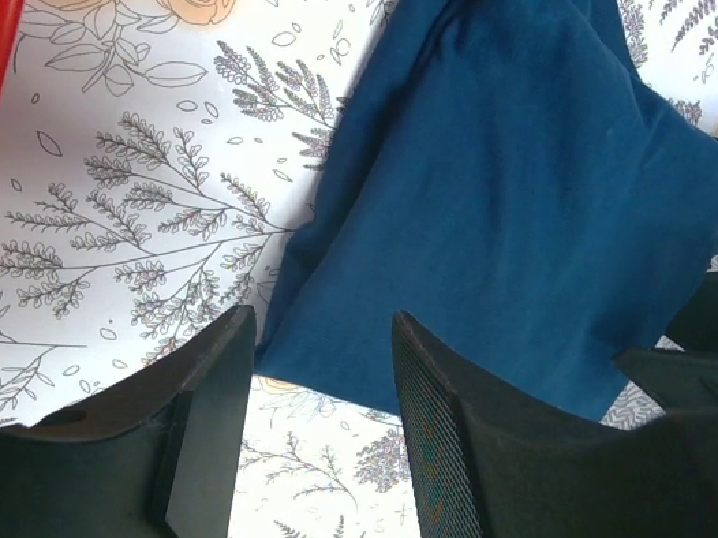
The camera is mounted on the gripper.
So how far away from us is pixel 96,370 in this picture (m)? It's roughly 0.210 m from the lens.
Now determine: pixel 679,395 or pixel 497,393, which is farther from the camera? Pixel 679,395 is further away.
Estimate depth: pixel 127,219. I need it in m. Approximately 0.190 m.
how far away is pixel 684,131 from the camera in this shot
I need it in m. Roughly 0.260 m.
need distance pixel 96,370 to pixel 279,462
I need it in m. Approximately 0.110 m.
